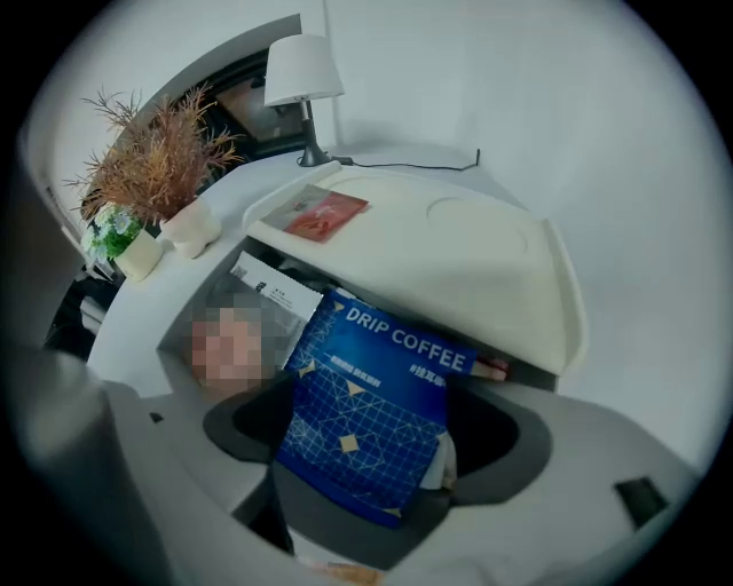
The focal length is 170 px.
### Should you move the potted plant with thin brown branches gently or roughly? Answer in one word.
Gently

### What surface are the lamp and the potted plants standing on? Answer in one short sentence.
They are standing on a smooth white surface.

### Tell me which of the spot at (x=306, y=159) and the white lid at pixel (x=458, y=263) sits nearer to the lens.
The white lid at pixel (x=458, y=263)

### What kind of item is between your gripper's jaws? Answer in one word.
Packet

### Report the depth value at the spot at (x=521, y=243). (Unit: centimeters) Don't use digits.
Ten centimetres

